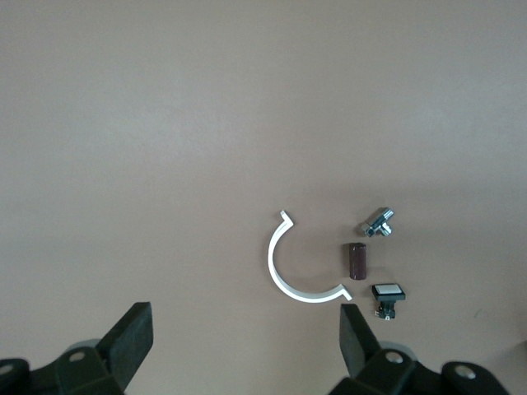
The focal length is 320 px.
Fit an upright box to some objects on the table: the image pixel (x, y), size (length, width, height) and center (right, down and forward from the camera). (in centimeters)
- silver metal fitting: [378, 223]; [4.9, 4.8, 2.0]; [19.8, 4.2, 55.7] cm
- dark brown cylinder: [357, 251]; [6.1, 2.5, 2.5]; [16.6, 11.1, 56.6] cm
- black plastic part: [385, 310]; [6.6, 5.2, 3.3]; [22.3, 18.8, 57.1] cm

